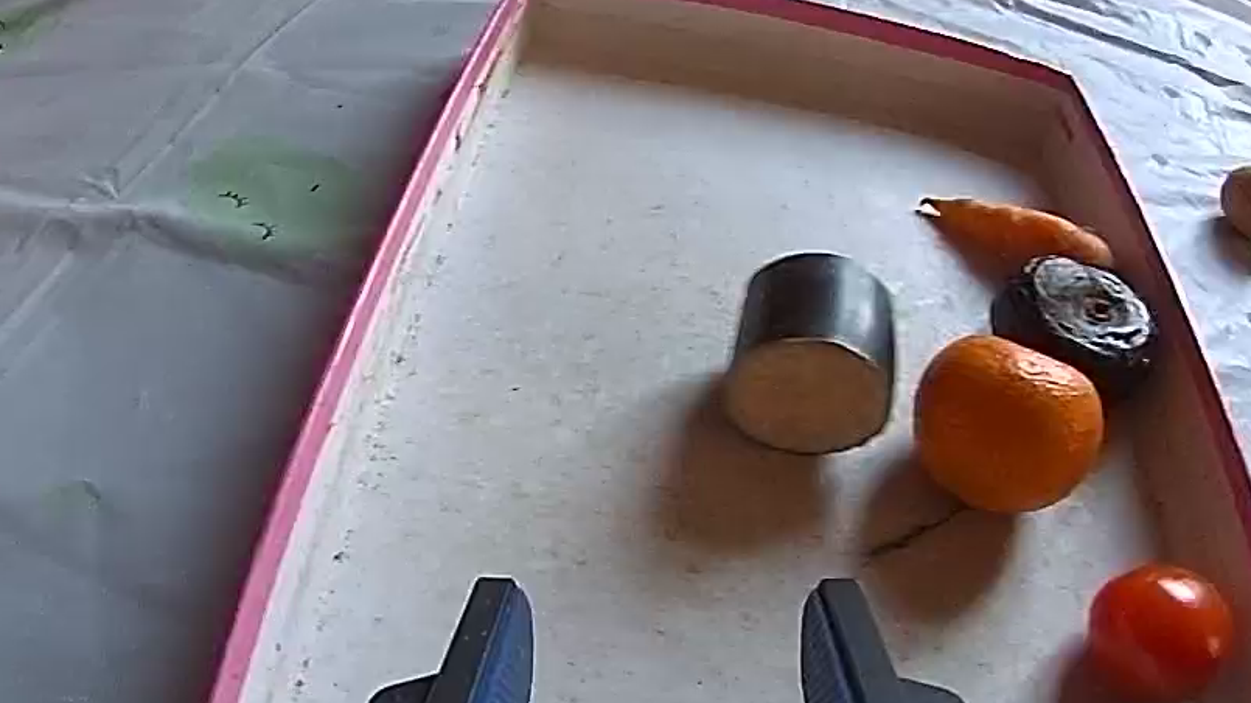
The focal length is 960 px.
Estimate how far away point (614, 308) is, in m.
0.225
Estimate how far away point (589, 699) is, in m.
0.160
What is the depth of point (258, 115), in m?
0.263
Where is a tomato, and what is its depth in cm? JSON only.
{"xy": [1164, 629], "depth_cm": 16.0}
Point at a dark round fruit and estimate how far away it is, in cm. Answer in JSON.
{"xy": [1060, 307], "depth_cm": 21.8}
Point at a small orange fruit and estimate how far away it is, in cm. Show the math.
Pixel: (1000, 419)
Opposite edges: (976, 506), (1032, 350)
Apparent size = sqrt((1032 - 976)^2 + (506 - 350)^2) = 166 px
Real size ≈ 3.4 cm
Distance from the camera = focal length * real size / apparent size = 960 * 3.4 / 166 = 19.7 cm
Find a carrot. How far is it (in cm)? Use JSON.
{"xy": [1009, 237], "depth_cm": 25.5}
